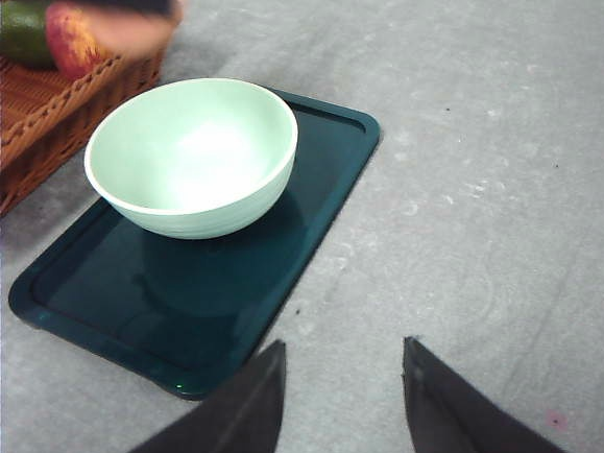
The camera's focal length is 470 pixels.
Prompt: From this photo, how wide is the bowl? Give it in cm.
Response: About 12.0cm.

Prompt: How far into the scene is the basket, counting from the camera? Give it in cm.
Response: About 32.5cm.

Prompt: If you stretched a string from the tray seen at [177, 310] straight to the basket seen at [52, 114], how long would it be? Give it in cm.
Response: About 16.5cm.

